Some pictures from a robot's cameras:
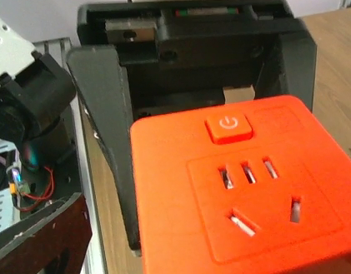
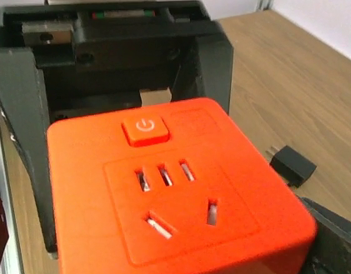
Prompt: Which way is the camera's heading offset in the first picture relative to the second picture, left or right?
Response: left

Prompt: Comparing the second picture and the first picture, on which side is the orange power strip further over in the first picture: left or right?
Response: right

